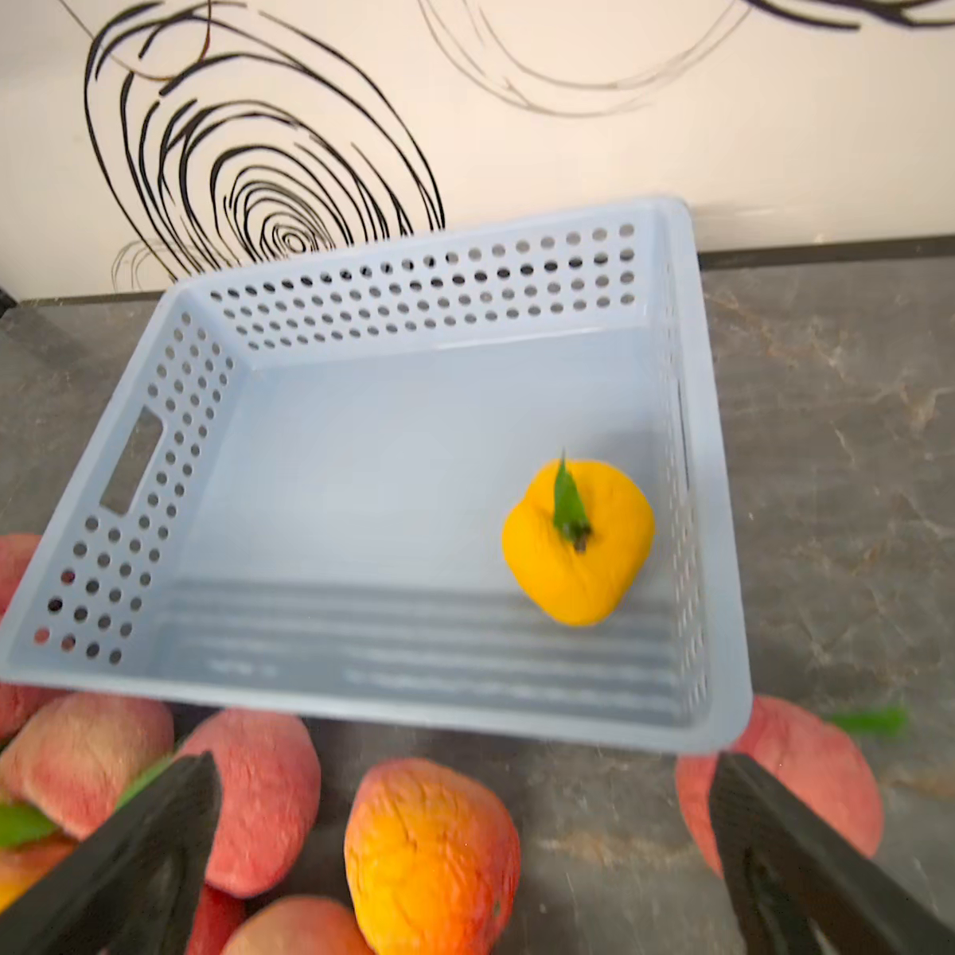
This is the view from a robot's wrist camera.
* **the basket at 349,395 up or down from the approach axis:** down
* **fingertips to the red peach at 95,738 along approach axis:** 11 cm
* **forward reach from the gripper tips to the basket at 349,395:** 31 cm
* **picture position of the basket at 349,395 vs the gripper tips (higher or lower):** higher
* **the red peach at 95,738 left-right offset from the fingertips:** left by 17 cm
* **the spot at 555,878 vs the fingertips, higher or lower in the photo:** lower
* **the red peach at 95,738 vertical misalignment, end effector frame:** down by 13 cm
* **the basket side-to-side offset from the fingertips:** left by 9 cm
